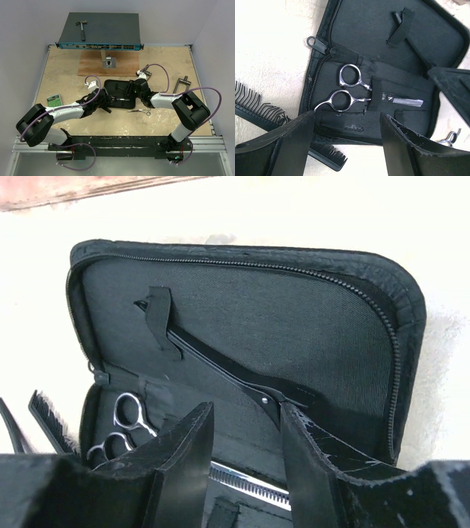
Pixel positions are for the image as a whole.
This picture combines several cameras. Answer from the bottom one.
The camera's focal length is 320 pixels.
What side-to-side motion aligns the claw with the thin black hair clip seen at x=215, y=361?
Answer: Left by 16 mm
